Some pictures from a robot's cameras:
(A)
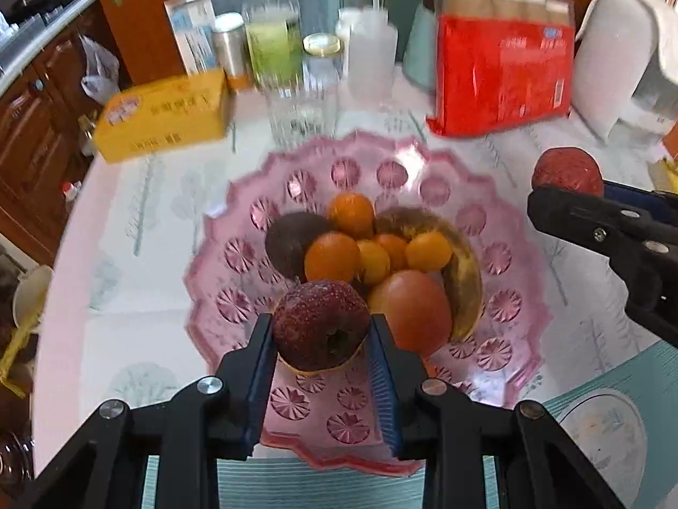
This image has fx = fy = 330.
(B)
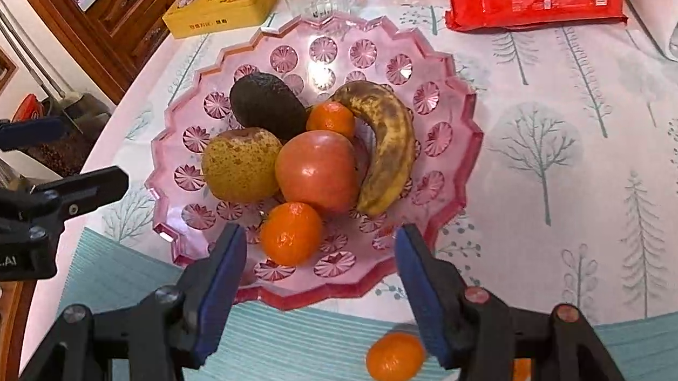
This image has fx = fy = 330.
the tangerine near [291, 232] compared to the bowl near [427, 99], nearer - The tangerine.
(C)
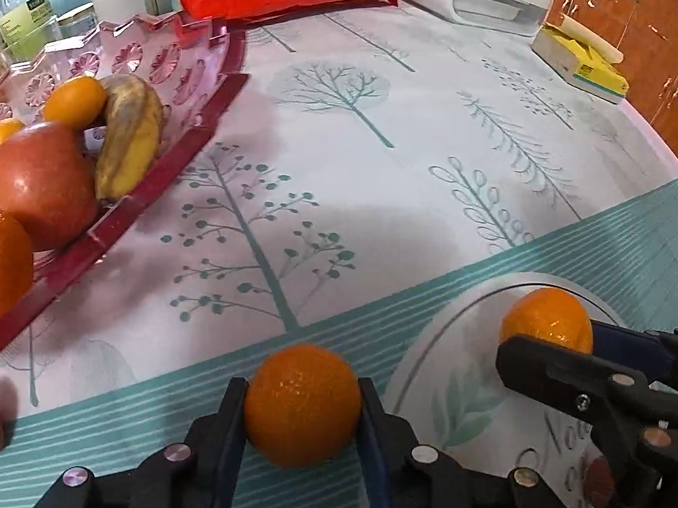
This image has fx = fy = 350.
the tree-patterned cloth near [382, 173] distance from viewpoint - 181 mm.
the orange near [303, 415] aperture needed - 34 mm.
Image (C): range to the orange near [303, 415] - 92 mm.
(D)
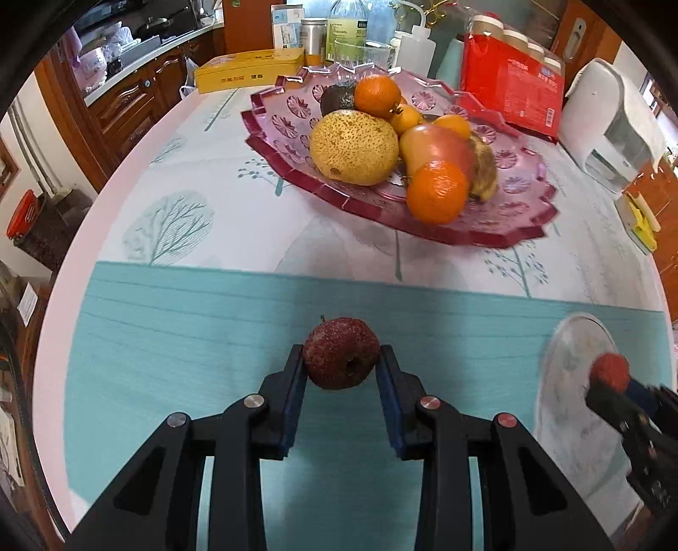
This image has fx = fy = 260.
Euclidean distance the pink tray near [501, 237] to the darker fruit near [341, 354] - 103 mm.
